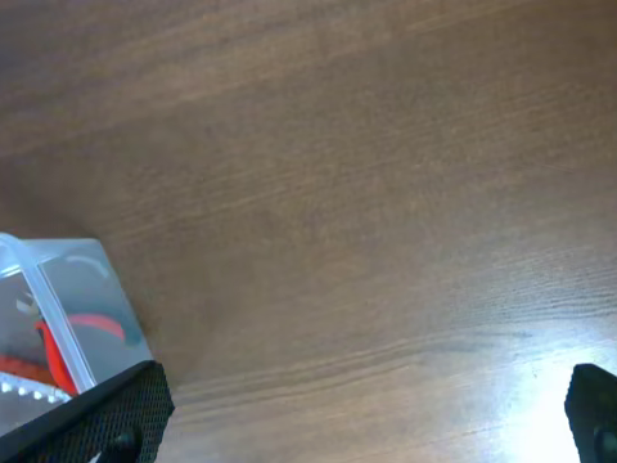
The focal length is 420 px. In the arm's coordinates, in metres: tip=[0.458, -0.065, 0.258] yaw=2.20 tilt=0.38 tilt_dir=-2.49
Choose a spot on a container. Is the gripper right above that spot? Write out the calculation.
Container: at (35, 283)
Where the gripper would land: (367, 255)
Error right in the picture ≈ -0.215 m
Error up in the picture ≈ -0.010 m
Picture right, in the arm's axes = (cos(yaw), sin(yaw)) = (cos(2.20), sin(2.20)) = (-0.589, 0.808)
Picture up, in the arm's axes = (-sin(yaw), cos(yaw)) = (-0.808, -0.589)
Move = error right × picture right + error up × picture up = -0.215 × (-0.589, 0.808) + (-0.010) × (-0.808, -0.589) = (0.135, -0.168) m
Goal = tip + move = (0.458, -0.065) + (0.135, -0.168) = (0.593, -0.233) m
Length of the move = √(0.135² + (-0.168)²) = 0.216 m
Lined up (within 0.02 m)? 0.216 ≥ 0.02, so no
